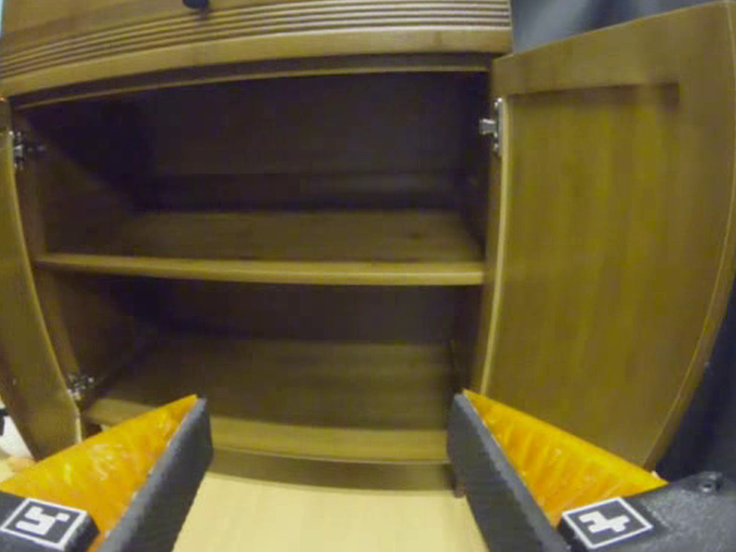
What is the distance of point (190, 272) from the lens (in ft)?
1.534

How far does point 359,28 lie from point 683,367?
1.213ft

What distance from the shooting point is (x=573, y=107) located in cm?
24.9

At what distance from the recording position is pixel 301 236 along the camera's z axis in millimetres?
604

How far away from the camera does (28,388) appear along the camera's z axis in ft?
1.467

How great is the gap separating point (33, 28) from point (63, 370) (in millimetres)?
487

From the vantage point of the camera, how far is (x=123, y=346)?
0.704 meters

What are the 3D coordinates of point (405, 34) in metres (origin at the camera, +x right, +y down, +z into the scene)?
(0.037, -0.231, 0.355)

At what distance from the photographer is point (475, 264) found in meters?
0.488

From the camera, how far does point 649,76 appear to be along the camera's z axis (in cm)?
16.6

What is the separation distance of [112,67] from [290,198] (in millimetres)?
456

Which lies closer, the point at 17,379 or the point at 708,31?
the point at 708,31

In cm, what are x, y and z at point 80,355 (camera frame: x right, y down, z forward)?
(-39.7, 14.0, 57.3)

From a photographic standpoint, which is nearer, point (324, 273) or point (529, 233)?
point (529, 233)

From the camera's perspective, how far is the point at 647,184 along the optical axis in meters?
0.188

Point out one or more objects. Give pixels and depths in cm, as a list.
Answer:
- shoe cabinet [266,165]: 78.6 cm

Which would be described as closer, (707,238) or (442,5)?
(707,238)

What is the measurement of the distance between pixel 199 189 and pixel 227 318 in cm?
28.3
